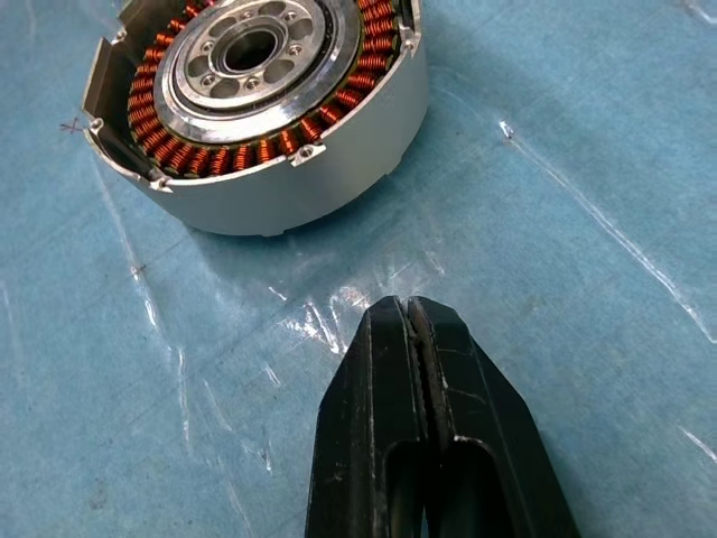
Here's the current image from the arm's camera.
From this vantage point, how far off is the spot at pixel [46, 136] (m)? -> 0.166 m.
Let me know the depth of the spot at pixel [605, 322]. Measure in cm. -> 9.5 cm.
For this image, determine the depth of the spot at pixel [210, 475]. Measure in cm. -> 10.1 cm.
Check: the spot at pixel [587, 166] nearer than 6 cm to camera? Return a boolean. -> False
